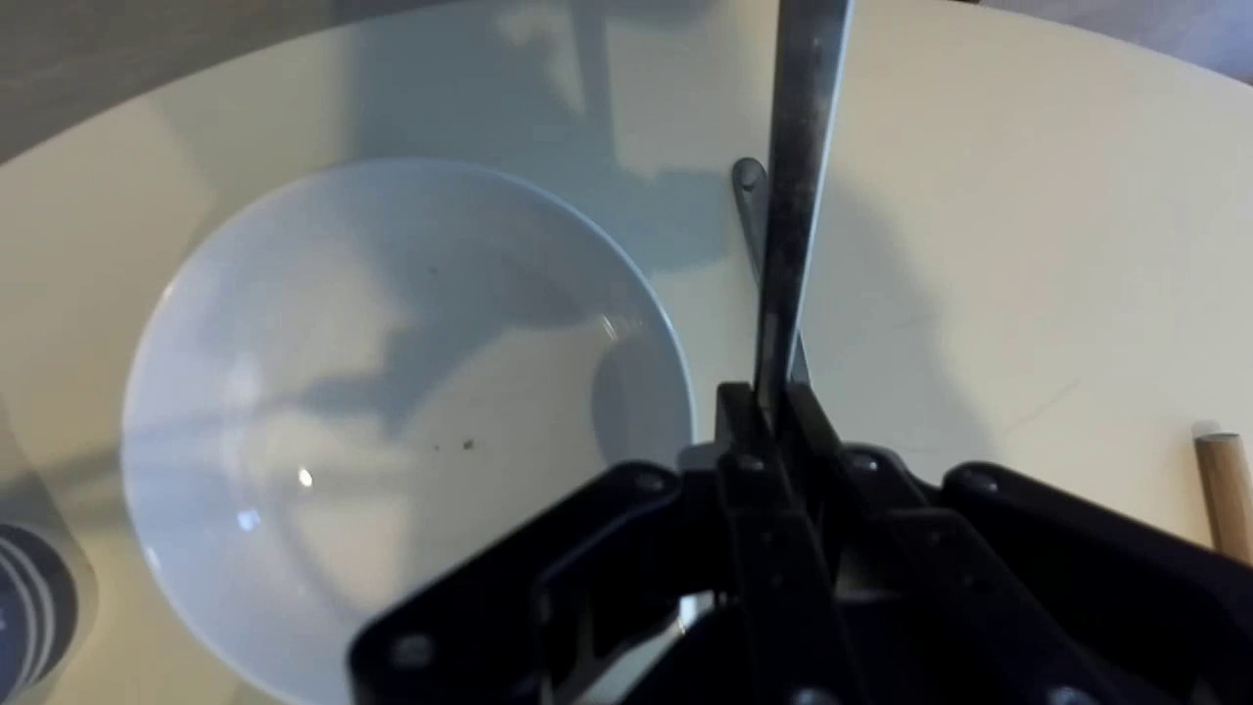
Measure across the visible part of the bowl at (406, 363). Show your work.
True size: about 17.6 cm
Opposite edges: (147, 562), (602, 232)
Size in pixels = sqrt((602 - 147)^2 + (562 - 232)^2) = 562 px
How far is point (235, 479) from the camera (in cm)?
25.3
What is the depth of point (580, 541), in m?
0.104
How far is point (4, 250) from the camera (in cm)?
27.4
